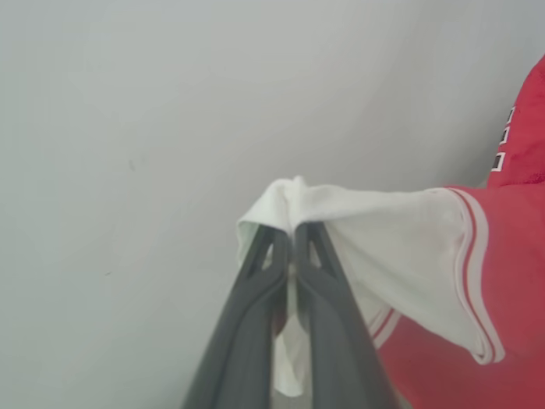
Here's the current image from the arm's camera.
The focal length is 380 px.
Query: Calculate the distance from pixel [66, 307] to the pale wall at [45, 118]. [cm] Leave out the unit.
Result: 22.6
Query: Estimate how far from the lens the pale wall at [45, 118] is. [cm] Leave out the unit.
Result: 34.4
Query: Calculate the distance from pixel [129, 94] to pixel [84, 164]. [cm] Leave out the unit.
Result: 8.1
Query: the depth at pixel [246, 84]? [cm] Leave out the unit.
Result: 39.4
Query: the depth at pixel [122, 156]? [cm] Leave out the unit.
Result: 38.6
Query: Which is at less depth: pixel [66, 307] or pixel [138, 143]?
Result: pixel [138, 143]
Query: I need to know which is nearer the camera, pixel [91, 250] or pixel [129, 94].
Result: pixel [129, 94]
